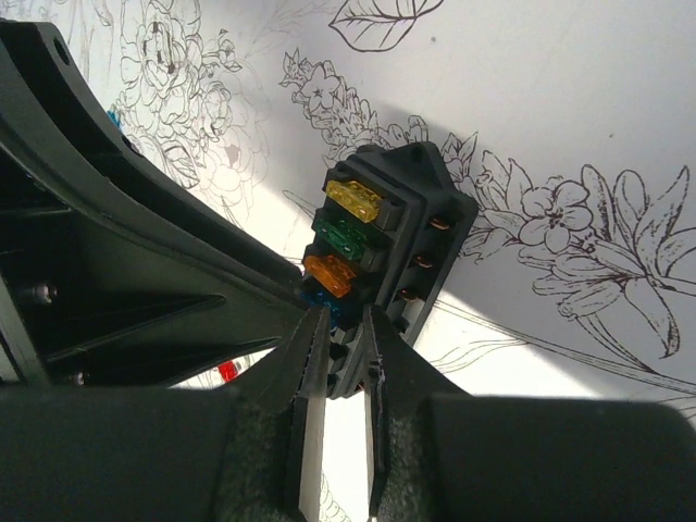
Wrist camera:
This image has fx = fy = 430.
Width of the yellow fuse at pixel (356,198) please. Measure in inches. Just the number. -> 0.4
